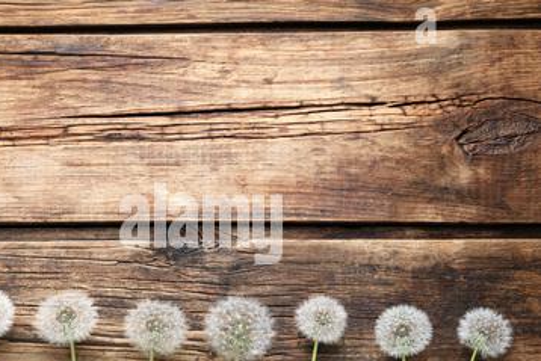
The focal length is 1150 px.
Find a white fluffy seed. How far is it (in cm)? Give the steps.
Location: (239, 328)
Edges: (206, 316), (271, 342)
Size in pixels = √((271 − 206)² + (342 − 316)²) = 70 px
Real size ≈ 4.8 cm
Distance = focal length × real size / size in pixels = 1150 × 4.8 / 70 = 78.9 cm
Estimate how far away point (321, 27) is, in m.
0.830
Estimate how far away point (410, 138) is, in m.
0.820
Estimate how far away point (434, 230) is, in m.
0.821
